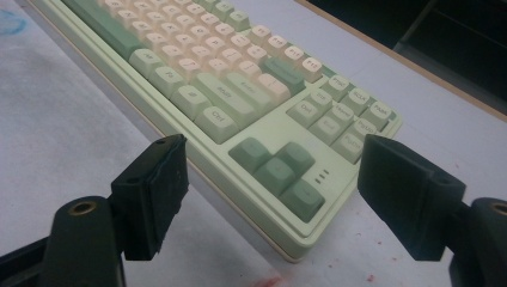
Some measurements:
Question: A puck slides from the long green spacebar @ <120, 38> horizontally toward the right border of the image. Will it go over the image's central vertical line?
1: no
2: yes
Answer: 2: yes

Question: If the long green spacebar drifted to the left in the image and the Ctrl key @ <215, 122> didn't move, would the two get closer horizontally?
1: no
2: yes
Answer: 1: no

